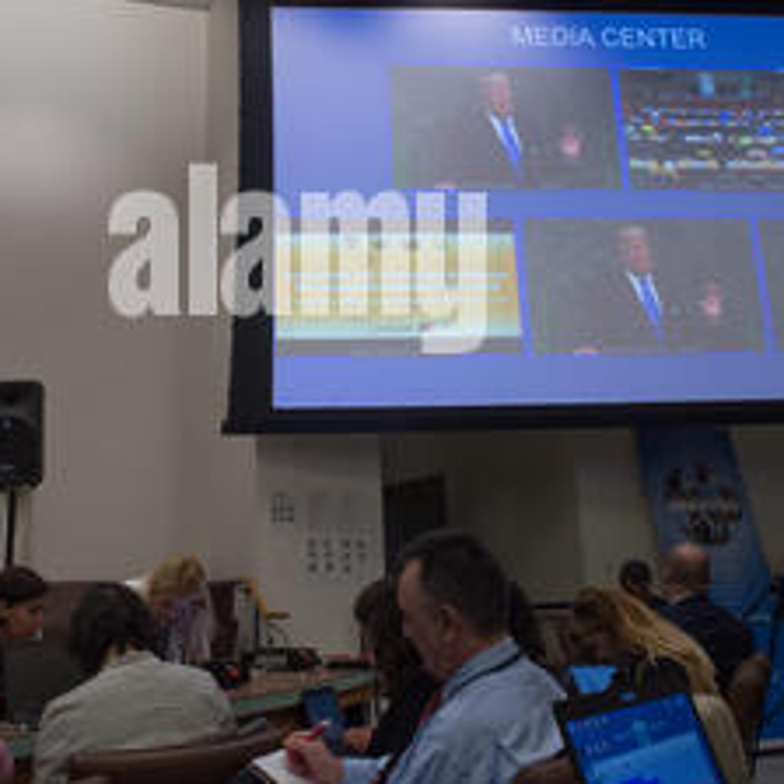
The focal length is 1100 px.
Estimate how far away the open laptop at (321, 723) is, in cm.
252.3
